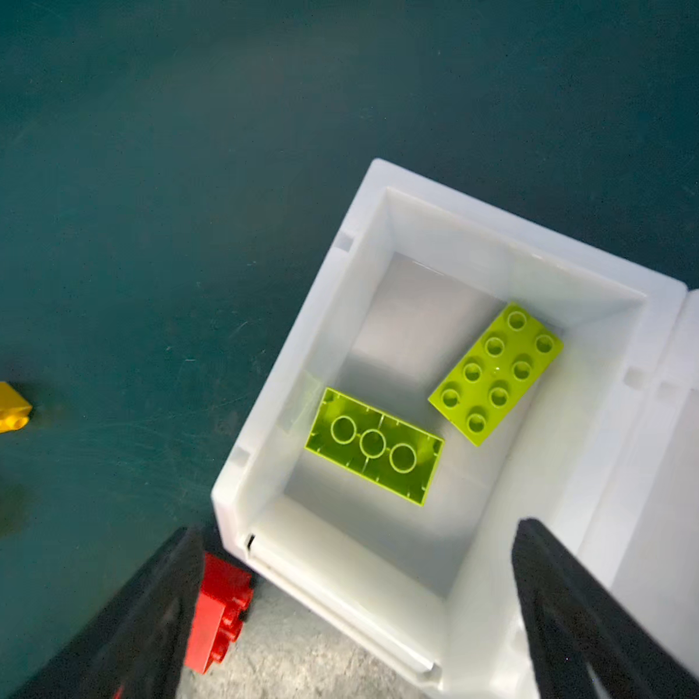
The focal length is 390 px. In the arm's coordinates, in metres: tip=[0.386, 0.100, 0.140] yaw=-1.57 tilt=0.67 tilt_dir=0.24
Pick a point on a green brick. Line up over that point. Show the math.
Green brick: pixel (374, 444)
Spot straight below the gripper: (376, 469)
Gap right in the picture ≈ -0.001 m
Gap up in the picture ≈ 0.011 m
Picture right, in the arm's axes = (cos(yaw), sin(yaw)) = (cos(-1.57), sin(-1.57)) = (0.001, -1.000)
Picture up, in the arm's axes = (-sin(yaw), cos(yaw)) = (1.000, 0.001)
Move = gap right × picture right + gap up × picture up = -0.001 × (0.001, -1.000) + 0.011 × (1.000, 0.001) = (0.011, 0.001) m
New position = tip + move = (0.386, 0.100) + (0.011, 0.001) = (0.397, 0.101) m
Distance to move = √(0.011² + 0.001²) = 0.011 m
Lined up before moving (within 0.02 m)? 0.011 < 0.02, so yes
